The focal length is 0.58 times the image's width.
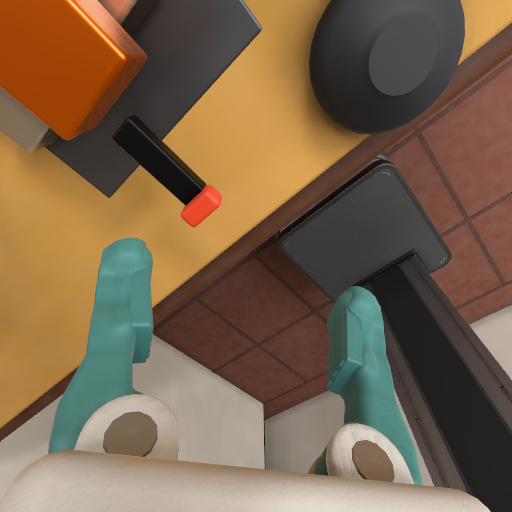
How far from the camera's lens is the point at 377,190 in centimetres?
84.6

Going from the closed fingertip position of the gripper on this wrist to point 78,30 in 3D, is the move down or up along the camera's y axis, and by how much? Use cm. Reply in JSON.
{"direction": "up", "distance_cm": 11.0}

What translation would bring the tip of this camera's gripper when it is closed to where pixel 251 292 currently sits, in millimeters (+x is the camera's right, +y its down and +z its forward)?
(-17, 153, 1253)

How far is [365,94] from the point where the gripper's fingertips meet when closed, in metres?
0.138

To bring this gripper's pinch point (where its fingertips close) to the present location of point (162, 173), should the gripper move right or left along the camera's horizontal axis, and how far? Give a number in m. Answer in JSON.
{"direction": "left", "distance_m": 0.047}

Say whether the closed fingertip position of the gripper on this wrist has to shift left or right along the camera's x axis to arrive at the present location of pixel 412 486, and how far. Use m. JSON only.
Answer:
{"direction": "right", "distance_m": 0.029}

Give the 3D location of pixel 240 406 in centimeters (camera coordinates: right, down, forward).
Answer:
(-8.7, 84.8, 171.3)

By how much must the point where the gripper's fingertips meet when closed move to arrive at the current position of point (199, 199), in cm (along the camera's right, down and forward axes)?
(-2.7, -4.3, 4.5)

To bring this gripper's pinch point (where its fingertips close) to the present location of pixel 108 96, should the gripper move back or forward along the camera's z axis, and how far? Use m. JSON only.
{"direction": "forward", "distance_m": 0.036}

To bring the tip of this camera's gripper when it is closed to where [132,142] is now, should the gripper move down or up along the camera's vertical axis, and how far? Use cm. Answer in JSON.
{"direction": "up", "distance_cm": 7.0}

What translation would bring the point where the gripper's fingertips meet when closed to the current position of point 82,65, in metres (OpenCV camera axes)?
(-0.076, -0.099, 0.018)

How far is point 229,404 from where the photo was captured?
165.7 cm

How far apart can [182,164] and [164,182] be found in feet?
0.046

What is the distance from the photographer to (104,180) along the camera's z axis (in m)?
0.241

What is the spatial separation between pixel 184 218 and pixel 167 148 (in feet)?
0.127

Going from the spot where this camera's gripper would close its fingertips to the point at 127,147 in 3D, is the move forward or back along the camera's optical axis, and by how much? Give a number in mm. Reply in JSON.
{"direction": "forward", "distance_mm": 36}

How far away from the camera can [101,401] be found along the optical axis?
6.2 cm

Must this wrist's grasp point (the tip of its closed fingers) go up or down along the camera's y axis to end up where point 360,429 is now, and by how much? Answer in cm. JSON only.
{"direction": "down", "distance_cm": 2.9}

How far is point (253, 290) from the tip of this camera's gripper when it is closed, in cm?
125.5

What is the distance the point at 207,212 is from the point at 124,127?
2.31 inches
